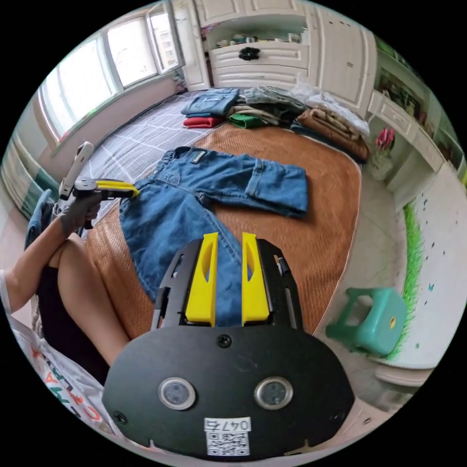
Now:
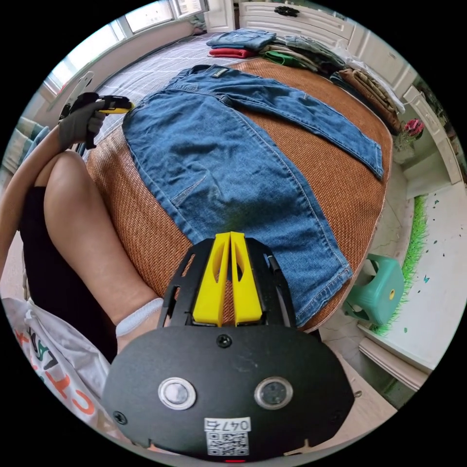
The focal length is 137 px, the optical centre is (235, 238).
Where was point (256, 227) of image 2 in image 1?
hidden
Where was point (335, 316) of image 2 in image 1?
[340, 355]
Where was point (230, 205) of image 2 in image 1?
hidden
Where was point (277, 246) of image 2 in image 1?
hidden
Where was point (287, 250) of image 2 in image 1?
hidden
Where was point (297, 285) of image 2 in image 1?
hidden
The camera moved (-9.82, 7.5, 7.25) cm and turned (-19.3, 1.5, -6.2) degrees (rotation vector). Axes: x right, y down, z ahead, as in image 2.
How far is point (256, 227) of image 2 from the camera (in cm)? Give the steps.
In image 1: hidden, so can't triangulate
Depth ≈ 18.7 cm
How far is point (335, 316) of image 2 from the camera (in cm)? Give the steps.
In image 1: (340, 355)
Lens distortion: too large to triangulate
Depth ≈ 70.0 cm
